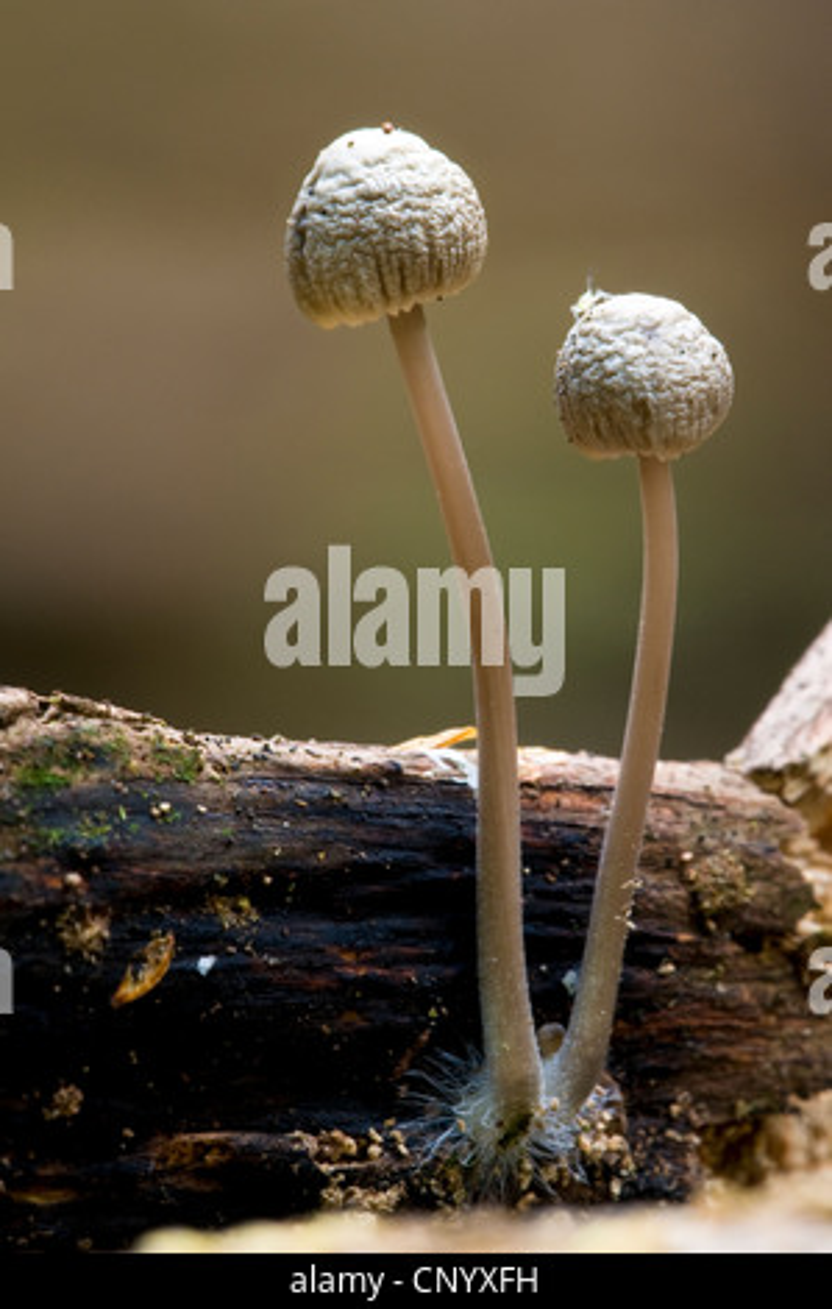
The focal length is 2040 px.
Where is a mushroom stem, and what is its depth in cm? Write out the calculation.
Pixel: (496, 750)
Opposite edges: (421, 316), (521, 1126)
Size in pixels = √((521 − 421)² + (1126 − 316)²) = 816 px
Physical size ≈ 4.2 cm
Distance from the camera = focal length × physical size / size in pixels = 2040 × 4.2 / 816 = 10.5 cm
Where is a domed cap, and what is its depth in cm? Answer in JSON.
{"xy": [382, 229], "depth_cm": 9.5}
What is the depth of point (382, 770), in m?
0.109
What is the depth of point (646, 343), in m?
0.098
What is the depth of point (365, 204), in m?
0.095
